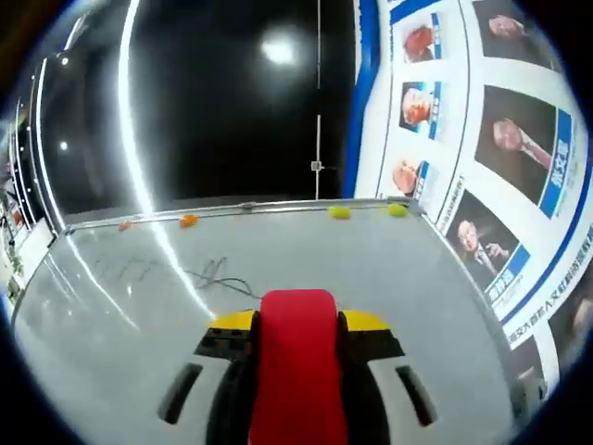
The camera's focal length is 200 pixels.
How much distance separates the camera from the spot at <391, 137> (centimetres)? 65.8
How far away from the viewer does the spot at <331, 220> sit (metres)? 0.233
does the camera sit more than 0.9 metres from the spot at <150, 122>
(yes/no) Yes
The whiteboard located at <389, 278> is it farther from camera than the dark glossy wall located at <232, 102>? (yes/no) No
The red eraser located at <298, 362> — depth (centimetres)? 8.0
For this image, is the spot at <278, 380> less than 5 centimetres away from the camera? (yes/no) No
